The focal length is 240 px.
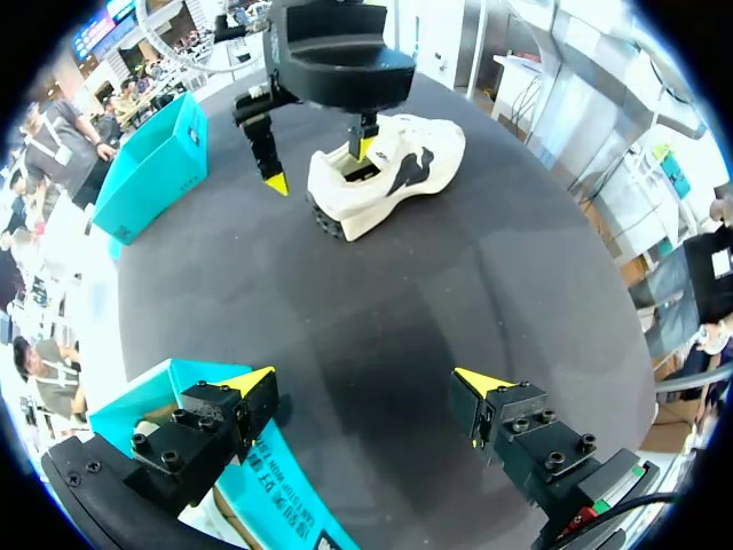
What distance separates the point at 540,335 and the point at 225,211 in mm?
543

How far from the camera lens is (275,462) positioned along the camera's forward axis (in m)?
0.197

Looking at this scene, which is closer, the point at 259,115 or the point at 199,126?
the point at 259,115

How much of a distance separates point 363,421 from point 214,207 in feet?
1.414

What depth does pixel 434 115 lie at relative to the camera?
42.3 centimetres

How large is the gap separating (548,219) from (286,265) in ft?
1.426

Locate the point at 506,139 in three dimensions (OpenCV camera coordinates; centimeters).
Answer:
(30.8, -30.5, 39.2)

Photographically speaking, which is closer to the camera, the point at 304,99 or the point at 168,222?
the point at 304,99

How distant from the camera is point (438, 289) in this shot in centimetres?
29.9

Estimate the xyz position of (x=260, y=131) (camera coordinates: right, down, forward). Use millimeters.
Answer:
(-79, -113, 147)

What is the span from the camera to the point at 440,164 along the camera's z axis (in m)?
0.313

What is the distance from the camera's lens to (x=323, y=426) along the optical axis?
252 millimetres

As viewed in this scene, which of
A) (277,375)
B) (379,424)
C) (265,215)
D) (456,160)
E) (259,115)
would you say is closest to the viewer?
(259,115)

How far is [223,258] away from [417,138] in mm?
341

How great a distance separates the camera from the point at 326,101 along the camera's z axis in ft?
0.325

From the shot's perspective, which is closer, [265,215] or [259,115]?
[259,115]

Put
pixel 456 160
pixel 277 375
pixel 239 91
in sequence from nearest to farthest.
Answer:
pixel 277 375 → pixel 456 160 → pixel 239 91

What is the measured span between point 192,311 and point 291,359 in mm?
190

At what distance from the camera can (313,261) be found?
12.78 inches

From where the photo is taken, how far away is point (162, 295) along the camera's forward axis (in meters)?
0.329

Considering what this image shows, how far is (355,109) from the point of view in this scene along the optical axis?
104 millimetres

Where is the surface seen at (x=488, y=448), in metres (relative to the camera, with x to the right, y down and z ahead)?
(0.044, 0.059, 0.062)

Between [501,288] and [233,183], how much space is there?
19.43 inches
